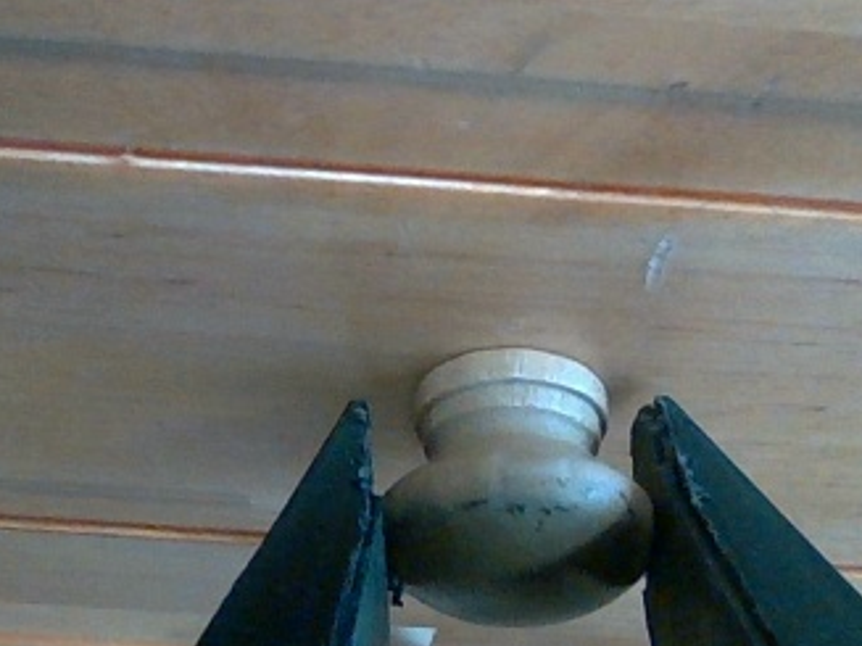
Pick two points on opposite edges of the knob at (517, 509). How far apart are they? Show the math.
Physical size ≈ 2.4 cm
Edges: (500, 349), (531, 627)
Size in the image = √((531 − 500)² + (627 − 349)²) = 280 px
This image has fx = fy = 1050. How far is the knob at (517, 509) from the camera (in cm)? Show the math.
Distance = focal length × physical size ÷ size in the image = 1050 × 2.4 ÷ 280 = 9.0 cm
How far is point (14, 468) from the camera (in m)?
0.119
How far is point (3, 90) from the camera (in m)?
0.074
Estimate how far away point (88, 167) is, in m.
0.079
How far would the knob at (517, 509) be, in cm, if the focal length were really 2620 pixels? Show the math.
Distance = focal length × physical size ÷ size in the image = 2620 × 2.4 ÷ 280 = 22.5 cm
